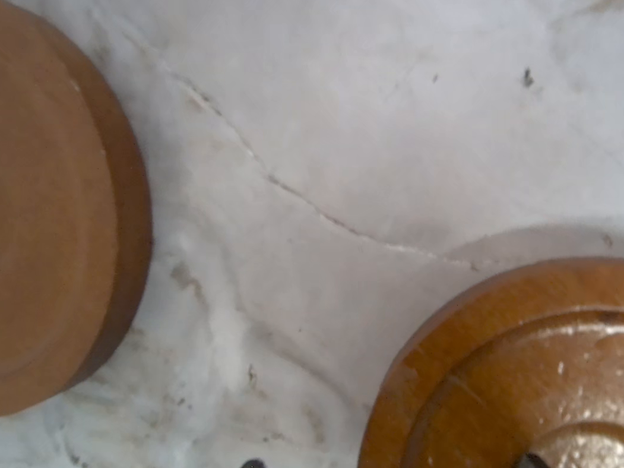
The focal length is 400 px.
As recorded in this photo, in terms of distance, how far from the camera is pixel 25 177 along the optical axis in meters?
0.108

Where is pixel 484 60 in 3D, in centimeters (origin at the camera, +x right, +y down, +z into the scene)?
(3.6, -3.4, 7.9)

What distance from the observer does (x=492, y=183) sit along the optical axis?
0.080 m

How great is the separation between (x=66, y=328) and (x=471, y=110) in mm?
106

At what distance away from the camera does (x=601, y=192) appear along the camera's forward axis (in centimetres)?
7.3

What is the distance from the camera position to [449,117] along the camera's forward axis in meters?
0.083

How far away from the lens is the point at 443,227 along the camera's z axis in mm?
84

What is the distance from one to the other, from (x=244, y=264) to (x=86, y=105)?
0.157ft

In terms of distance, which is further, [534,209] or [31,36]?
[31,36]

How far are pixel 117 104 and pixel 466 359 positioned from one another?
0.325 ft

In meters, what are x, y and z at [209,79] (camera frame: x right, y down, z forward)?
(-0.022, -0.033, 0.101)

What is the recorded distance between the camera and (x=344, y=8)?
8.9 centimetres

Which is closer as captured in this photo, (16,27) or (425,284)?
(425,284)

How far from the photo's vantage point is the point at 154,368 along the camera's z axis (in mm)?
111

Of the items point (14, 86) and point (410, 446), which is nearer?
point (410, 446)

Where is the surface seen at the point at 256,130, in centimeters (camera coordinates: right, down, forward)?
(-1.2, -2.2, 9.8)

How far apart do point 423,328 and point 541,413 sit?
3.0 centimetres

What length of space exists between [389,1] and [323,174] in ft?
0.122

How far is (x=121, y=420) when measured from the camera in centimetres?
11.6

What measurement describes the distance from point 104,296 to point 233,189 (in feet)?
0.128

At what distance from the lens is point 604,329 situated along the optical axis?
0.231ft
